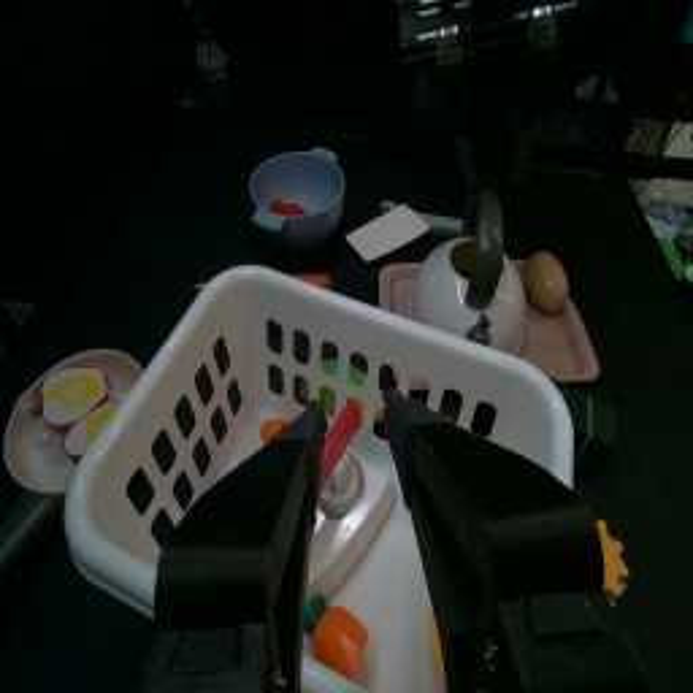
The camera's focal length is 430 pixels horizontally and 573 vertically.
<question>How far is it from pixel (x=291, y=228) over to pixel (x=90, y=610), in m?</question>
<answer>0.354 m.</answer>
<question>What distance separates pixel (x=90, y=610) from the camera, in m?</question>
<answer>0.327 m.</answer>
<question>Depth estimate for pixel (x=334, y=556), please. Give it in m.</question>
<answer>0.318 m.</answer>
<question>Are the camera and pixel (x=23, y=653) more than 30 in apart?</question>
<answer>Nope.</answer>
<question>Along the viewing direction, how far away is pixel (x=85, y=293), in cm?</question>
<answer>51.9 cm.</answer>
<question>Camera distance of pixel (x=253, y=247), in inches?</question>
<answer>22.6 in.</answer>
